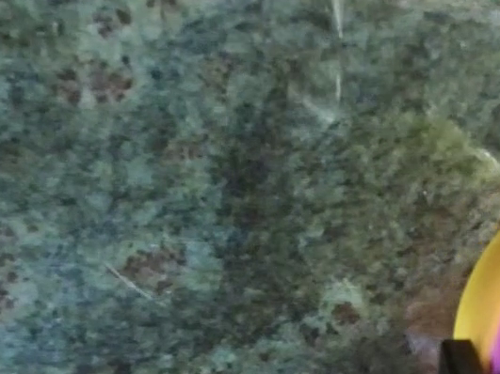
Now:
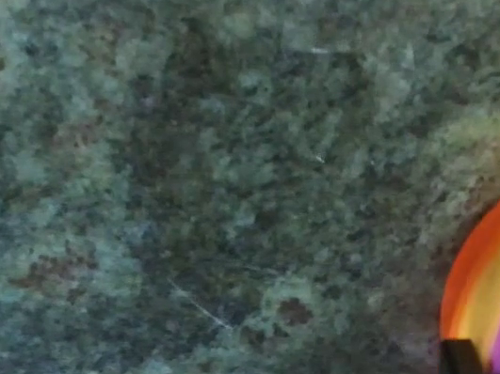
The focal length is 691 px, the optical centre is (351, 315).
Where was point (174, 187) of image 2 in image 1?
[260, 200]
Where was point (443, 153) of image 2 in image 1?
[482, 189]
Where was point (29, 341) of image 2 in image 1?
[117, 325]
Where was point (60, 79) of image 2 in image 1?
[178, 101]
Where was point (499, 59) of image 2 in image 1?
out of view
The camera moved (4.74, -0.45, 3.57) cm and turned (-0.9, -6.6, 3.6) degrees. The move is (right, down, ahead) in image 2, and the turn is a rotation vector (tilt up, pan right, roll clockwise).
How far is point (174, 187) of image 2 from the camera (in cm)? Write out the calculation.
Match in image 1: (260, 200)
Lens distortion: small
Corrected for the turn = (260, 200) rotated by (0.9, 6.6, -3.6) degrees = (333, 193)
Parallax in x = 333 - 174 = 159 px
Pixels from centre = 333 - 351 = -18 px
Depth = (focal length × move right - pixels from centre × move ahead) / parallax = (691 × 4.74 - (-18) × 3.57) / 159 = (3275.34 - (-64.26)) / 159 = 3339.6 / 159 = 21.0 cm
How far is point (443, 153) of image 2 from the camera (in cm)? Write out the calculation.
Match in image 1: (482, 189)
Lens distortion: small
Corrected for the turn = (482, 189) rotated by (0.9, 6.6, -3.6) degrees = (558, 163)
Parallax in x = 558 - 443 = 115 px
Pixels from centre = 558 - 351 = 207 px
Depth = (focal length × move right - pixels from centre × move ahead) / parallax = (691 × 4.74 - 207 × 3.57) / 115 = (3275.34 - 738.99) / 115 = 2536.35 / 115 = 22.1 cm
